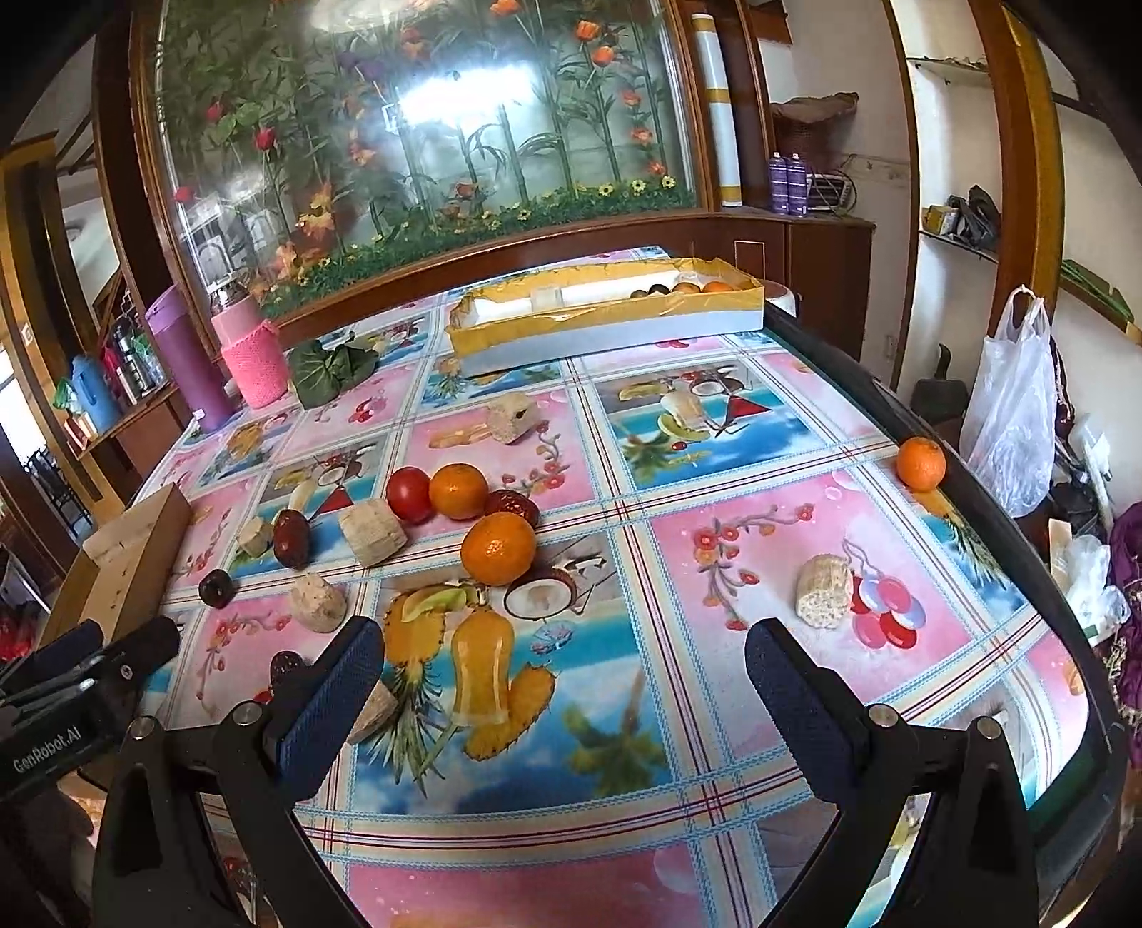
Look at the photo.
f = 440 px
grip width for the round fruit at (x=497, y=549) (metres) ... 0.036
